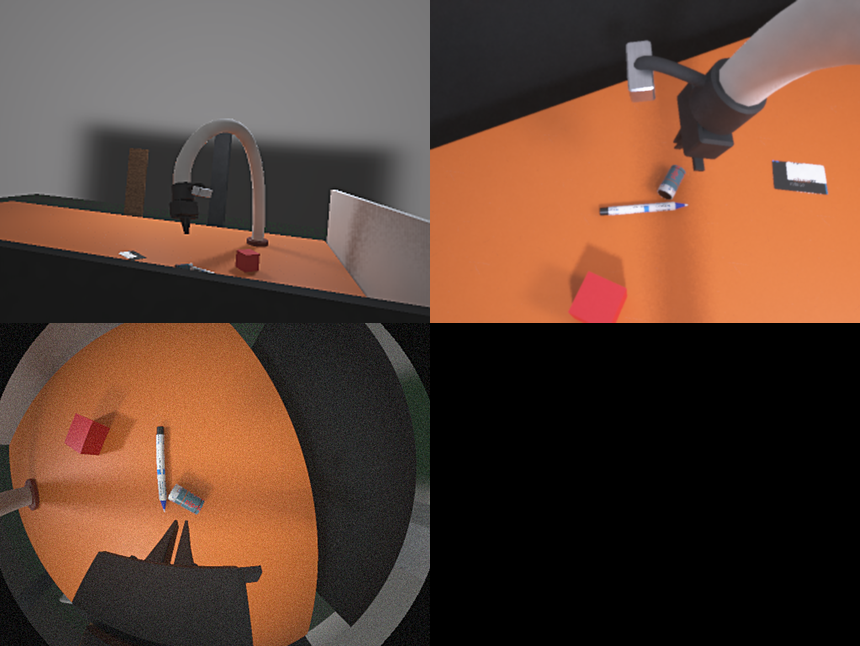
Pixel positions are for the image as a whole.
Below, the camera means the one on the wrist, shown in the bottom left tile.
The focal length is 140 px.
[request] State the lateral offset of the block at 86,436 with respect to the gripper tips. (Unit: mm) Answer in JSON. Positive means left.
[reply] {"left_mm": 162}
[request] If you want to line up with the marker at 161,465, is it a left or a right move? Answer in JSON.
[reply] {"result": "left"}
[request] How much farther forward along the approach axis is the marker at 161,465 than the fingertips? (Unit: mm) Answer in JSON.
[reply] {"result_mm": 106}
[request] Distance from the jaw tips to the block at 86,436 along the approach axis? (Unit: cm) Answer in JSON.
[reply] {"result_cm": 7.1}
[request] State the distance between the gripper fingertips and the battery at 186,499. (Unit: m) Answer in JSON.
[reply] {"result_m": 0.087}
